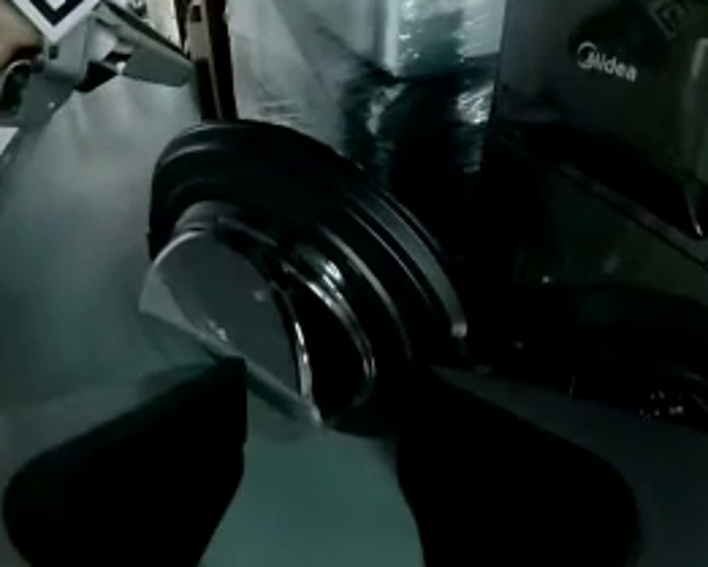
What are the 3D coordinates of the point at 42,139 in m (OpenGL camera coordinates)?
(-1.934, 0.783, -2.013)

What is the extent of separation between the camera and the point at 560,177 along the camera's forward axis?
0.280 meters

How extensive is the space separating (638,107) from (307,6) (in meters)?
0.553

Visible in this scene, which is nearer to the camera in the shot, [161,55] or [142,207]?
[161,55]

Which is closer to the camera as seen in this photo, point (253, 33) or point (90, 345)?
point (253, 33)

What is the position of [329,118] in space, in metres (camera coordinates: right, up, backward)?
(-0.039, 0.276, -0.648)

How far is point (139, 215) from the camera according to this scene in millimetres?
1482

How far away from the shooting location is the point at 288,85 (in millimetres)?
683

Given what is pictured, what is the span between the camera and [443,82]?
60.6 cm

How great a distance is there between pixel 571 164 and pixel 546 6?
0.113 meters

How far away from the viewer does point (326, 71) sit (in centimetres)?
60.5

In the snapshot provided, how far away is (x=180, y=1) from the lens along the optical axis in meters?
2.385

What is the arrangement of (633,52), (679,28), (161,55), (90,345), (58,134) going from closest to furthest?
1. (679,28)
2. (633,52)
3. (161,55)
4. (90,345)
5. (58,134)

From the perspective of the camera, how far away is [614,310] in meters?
0.274

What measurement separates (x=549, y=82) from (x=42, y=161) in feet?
8.028

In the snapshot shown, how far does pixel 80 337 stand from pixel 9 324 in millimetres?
281

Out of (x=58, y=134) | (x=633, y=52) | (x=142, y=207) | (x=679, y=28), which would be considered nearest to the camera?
(x=679, y=28)

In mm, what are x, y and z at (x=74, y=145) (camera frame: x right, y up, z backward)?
(-1613, 717, -1953)

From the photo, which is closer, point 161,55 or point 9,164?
point 161,55

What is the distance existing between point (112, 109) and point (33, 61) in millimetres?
2774

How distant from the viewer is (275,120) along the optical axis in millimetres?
766

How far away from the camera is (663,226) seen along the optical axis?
21.5 centimetres

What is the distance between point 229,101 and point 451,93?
100.4cm
